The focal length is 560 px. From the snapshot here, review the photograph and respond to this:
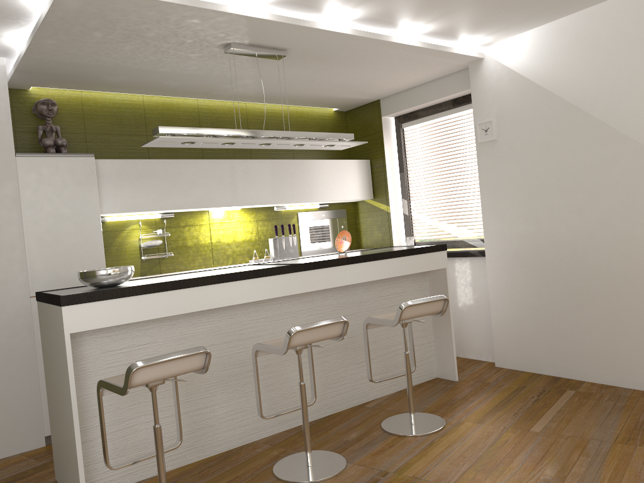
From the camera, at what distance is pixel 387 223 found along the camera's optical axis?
6.00 m

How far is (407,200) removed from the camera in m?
5.96

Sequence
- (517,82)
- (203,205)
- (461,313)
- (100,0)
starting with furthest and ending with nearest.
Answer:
1. (461,313)
2. (203,205)
3. (517,82)
4. (100,0)

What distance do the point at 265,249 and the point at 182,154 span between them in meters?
1.24

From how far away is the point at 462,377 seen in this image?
185 inches

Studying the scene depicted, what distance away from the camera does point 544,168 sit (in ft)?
14.4

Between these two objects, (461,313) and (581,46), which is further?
(461,313)

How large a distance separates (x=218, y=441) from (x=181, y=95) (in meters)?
3.03

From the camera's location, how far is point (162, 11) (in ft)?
10.4

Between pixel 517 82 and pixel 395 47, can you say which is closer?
pixel 395 47

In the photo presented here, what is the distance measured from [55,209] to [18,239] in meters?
0.33

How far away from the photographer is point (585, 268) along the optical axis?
4.19 m

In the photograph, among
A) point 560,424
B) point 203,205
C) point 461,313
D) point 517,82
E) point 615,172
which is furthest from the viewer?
point 461,313

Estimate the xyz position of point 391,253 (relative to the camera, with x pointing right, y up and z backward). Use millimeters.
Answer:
(523, -92, -4197)

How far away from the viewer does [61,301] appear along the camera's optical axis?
2810mm

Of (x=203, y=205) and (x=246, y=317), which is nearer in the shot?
(x=246, y=317)

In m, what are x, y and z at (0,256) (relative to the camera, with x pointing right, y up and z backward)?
(-2.21, -0.10, -3.84)

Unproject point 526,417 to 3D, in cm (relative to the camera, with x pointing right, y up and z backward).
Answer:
(134, -115, -364)

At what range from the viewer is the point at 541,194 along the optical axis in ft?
14.5

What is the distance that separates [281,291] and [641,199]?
2543 millimetres

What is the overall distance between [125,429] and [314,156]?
3661 millimetres

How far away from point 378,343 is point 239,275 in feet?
4.80

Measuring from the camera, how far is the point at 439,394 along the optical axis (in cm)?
428
